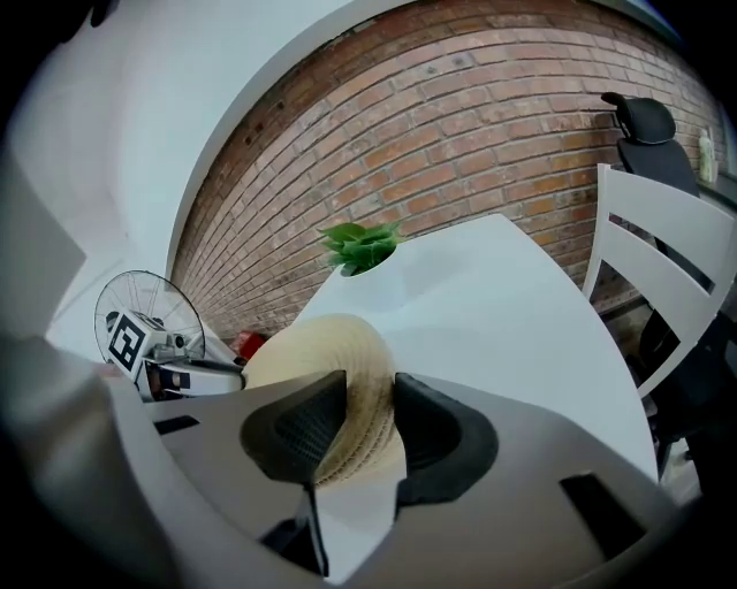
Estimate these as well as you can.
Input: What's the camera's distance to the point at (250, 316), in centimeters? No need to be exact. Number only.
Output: 124
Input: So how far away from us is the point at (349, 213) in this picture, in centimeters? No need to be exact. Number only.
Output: 58
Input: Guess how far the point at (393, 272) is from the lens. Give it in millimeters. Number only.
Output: 269
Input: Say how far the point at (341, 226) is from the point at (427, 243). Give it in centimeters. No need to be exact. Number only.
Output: 31
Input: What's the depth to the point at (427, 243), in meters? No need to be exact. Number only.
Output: 0.48
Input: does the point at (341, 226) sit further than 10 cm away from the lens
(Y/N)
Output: Y.
